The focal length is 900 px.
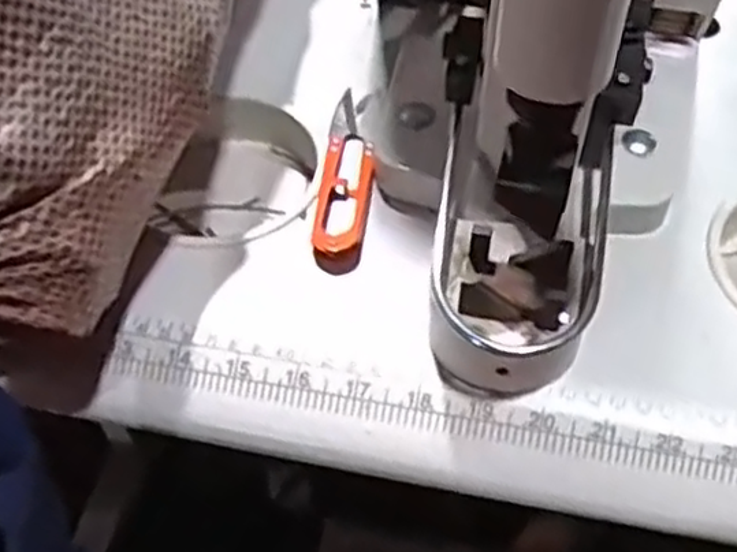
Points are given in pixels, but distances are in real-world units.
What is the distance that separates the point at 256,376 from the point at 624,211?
0.18 metres

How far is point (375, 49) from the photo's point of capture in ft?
1.67

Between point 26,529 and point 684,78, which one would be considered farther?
point 684,78

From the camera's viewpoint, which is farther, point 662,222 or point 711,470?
point 662,222

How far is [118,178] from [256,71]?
17.7 centimetres

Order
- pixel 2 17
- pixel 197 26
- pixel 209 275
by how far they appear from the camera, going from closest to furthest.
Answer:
pixel 2 17 → pixel 197 26 → pixel 209 275

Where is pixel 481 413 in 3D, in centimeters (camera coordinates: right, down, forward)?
(4.6, 5.6, 36.4)

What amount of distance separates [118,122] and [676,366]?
9.58 inches

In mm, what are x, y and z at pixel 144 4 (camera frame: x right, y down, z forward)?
(-85, -103, 344)

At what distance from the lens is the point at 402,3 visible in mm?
523

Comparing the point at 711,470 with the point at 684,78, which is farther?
the point at 684,78

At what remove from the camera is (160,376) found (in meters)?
0.38

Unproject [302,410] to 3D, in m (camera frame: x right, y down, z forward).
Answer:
(-0.027, 0.056, 0.373)

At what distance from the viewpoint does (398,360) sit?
374 mm

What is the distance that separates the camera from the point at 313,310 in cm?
38.8

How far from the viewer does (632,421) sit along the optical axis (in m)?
0.36

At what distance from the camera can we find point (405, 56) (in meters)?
0.47

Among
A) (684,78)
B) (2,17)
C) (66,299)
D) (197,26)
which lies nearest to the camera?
(2,17)

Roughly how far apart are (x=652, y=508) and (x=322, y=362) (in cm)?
14.7

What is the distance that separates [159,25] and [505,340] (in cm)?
18.0

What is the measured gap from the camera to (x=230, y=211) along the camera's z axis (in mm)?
464

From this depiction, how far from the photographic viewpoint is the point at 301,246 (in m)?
0.41
